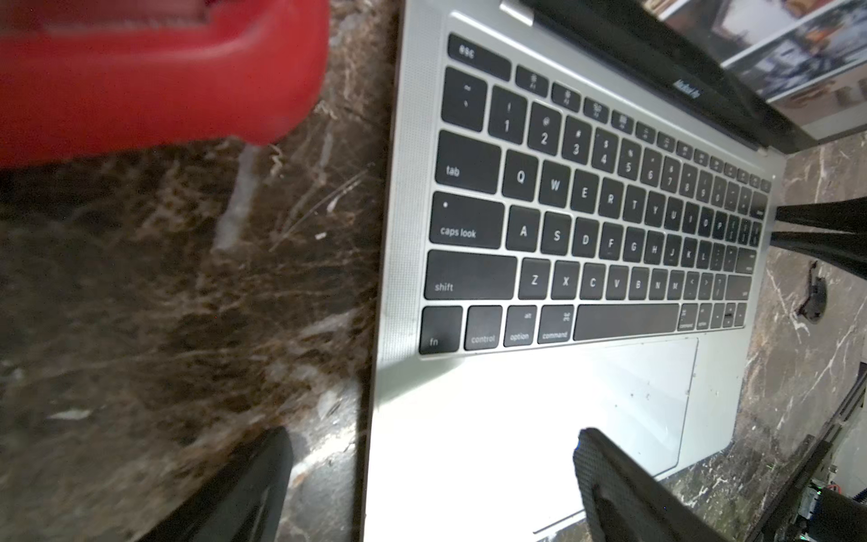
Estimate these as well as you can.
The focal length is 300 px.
To avoid the silver laptop @ column 582, row 189, the gripper should sidestep left.
In image terms, to be aligned with the gripper, the trackpad @ column 618, row 390 must travel to the left.
The vertical direction in the picture that takes the silver laptop @ column 582, row 189 to the trackpad @ column 618, row 390 is down.
